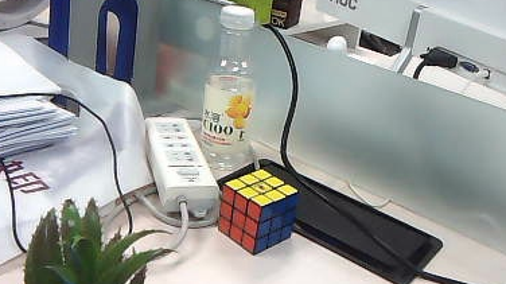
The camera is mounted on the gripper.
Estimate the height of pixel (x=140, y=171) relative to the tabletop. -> 0.030 meters
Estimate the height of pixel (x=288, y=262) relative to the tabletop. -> 0.000 meters
